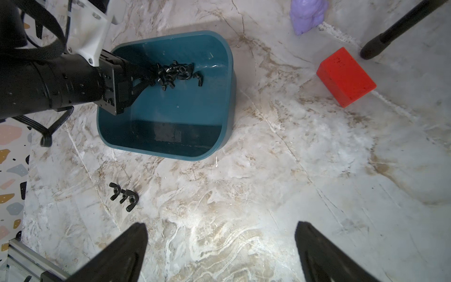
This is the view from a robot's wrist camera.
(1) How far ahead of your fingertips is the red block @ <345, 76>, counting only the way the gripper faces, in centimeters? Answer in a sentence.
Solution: The forward offset of the red block @ <345, 76> from the gripper's fingertips along the tool axis is 13.0 cm.
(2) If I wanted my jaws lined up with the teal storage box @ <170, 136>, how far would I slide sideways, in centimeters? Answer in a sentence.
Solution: Centering the tool tip on the teal storage box @ <170, 136> calls for a sideways translation of 9.7 cm to the left.
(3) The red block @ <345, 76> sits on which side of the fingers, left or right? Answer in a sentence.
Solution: In this image, the red block @ <345, 76> sits on the gripper's right.
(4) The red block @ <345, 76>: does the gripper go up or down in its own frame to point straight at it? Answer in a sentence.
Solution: In the tool frame, the vertical direction toward the red block @ <345, 76> is up.
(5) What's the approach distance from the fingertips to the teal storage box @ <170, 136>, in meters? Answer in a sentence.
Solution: Looking down the gripper's axis, the fingertips are behind the teal storage box @ <170, 136> by 0.202 m.
